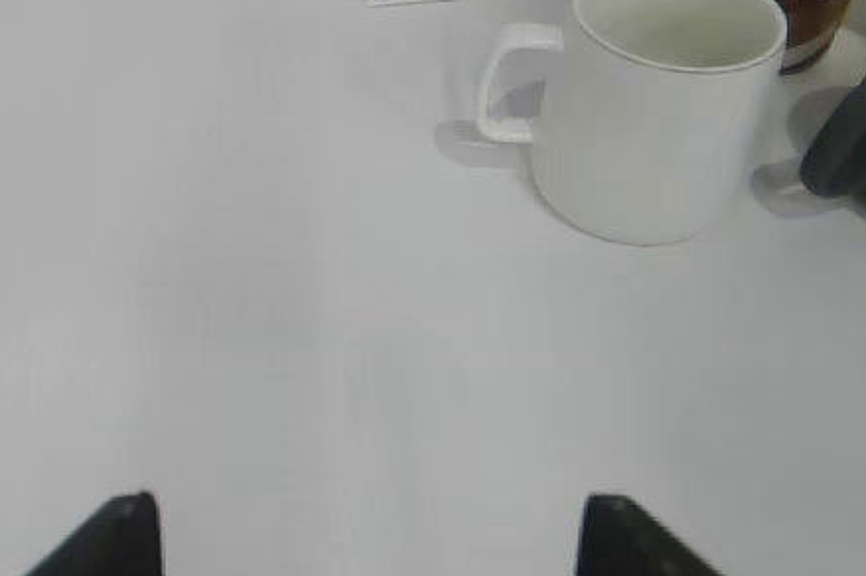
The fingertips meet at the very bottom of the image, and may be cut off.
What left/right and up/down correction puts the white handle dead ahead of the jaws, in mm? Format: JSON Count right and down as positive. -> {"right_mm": 66, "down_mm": -32}
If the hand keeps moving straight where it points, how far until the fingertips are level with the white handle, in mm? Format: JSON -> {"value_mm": 312}
